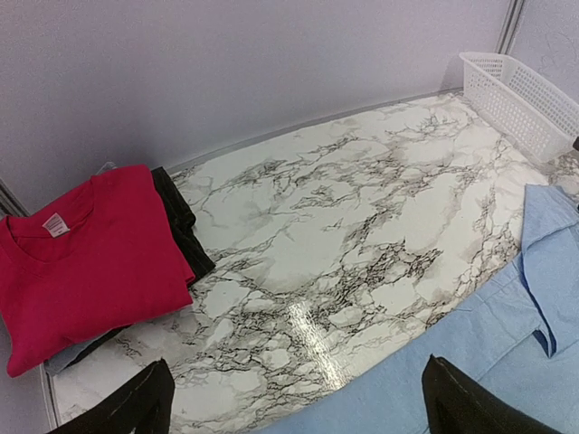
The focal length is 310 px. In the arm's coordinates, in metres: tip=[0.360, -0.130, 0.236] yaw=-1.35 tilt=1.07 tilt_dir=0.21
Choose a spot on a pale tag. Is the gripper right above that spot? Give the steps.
Pale tag: at (55, 225)
Spot straight below the gripper: (297, 407)
Offset right in the image: about -0.298 m
Offset up in the image: about 0.167 m
Image right, in the arm's axes = (cos(yaw), sin(yaw)) = (cos(-1.35), sin(-1.35)) = (0.219, -0.976)
Image up, in the arm's axes = (-sin(yaw), cos(yaw)) = (0.976, 0.219)
Move = offset right * image right + offset up * image up = -0.298 * (0.219, -0.976) + 0.167 * (0.976, 0.219) = (0.098, 0.327) m
Target = tip + move = (0.360, -0.130) + (0.098, 0.327) = (0.458, 0.197) m
Distance to move = sqrt(0.098^2 + 0.327^2) = 0.341 m
Lined up (within 0.02 m)? 0.341 >= 0.02, so no
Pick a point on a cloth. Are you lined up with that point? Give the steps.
Cloth: at (77, 285)
Spot straight below the gripper: (297, 407)
Offset right in the image: about -0.241 m
Offset up in the image: about 0.099 m
Image right, in the arm's axes = (cos(yaw), sin(yaw)) = (cos(-1.35), sin(-1.35)) = (0.219, -0.976)
Image up, in the arm's axes = (-sin(yaw), cos(yaw)) = (0.976, 0.219)
Move = offset right * image right + offset up * image up = -0.241 * (0.219, -0.976) + 0.099 * (0.976, 0.219) = (0.044, 0.257) m
Target = tip + move = (0.360, -0.130) + (0.044, 0.257) = (0.404, 0.127) m
Distance to move = sqrt(0.044^2 + 0.257^2) = 0.261 m
Lined up (within 0.02 m)? 0.261 >= 0.02, so no
